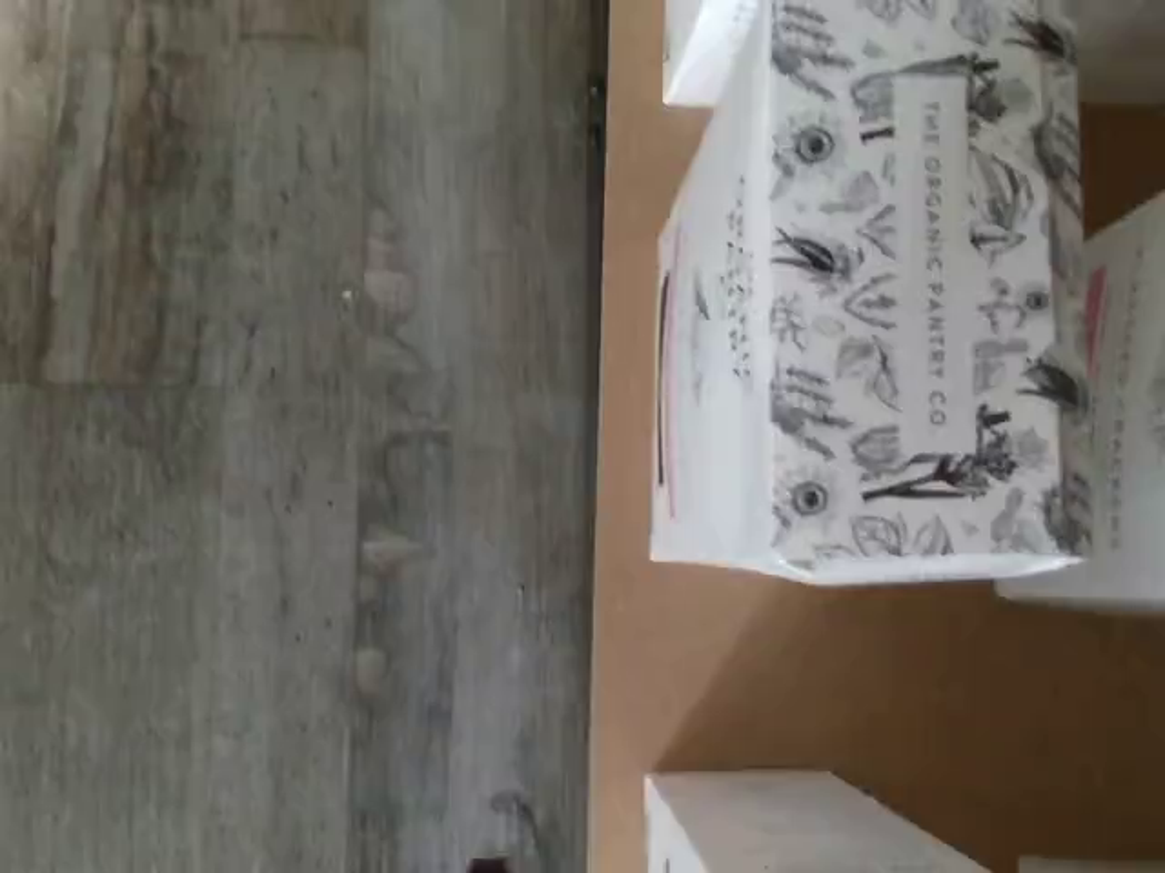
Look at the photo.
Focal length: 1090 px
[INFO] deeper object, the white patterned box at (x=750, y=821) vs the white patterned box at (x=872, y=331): The white patterned box at (x=750, y=821)
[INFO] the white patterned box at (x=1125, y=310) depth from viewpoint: 32.7 cm
